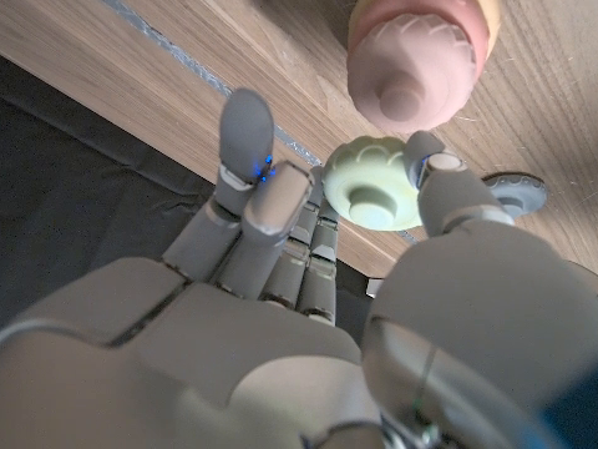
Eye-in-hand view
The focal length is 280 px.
**Question:** Quick one: point (x=222, y=49) or point (x=408, y=96), which is farther out from the camera?
**Answer:** point (x=222, y=49)

**Question:** What distance separates point (x=42, y=166) from the camera (m)? Just the number.
**Answer:** 0.407

**Question:** Which is the more distant of point (x=452, y=48) and point (x=11, y=280)?
**Answer:** point (x=11, y=280)

**Question:** Tell me: point (x=54, y=55) or point (x=249, y=60), which is nearer the camera?
**Answer:** point (x=249, y=60)

**Question:** Give the 3D distance separating point (x=11, y=280) and point (x=249, y=60). (Unit: m) Just the number.
**Answer:** 0.412

